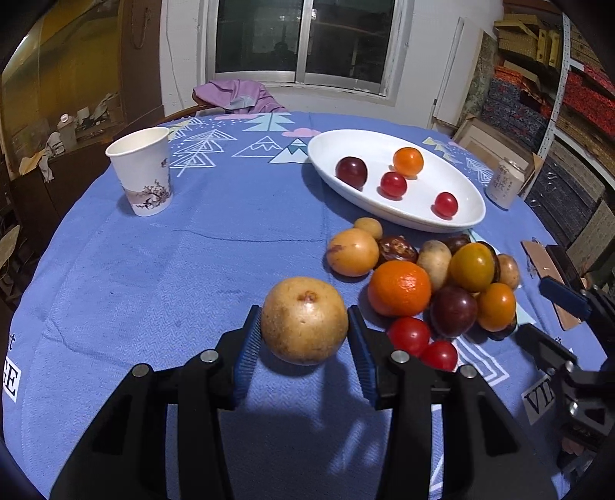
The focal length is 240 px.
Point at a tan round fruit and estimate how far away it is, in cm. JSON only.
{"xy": [304, 318], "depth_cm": 9.8}
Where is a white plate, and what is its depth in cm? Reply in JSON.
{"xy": [327, 148], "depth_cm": 31.7}
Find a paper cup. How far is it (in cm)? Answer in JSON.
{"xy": [139, 157], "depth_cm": 16.7}
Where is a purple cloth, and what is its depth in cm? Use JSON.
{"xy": [238, 96], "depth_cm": 84.5}
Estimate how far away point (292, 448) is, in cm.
9.9
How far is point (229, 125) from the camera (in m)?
0.42
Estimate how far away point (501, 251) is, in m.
0.24
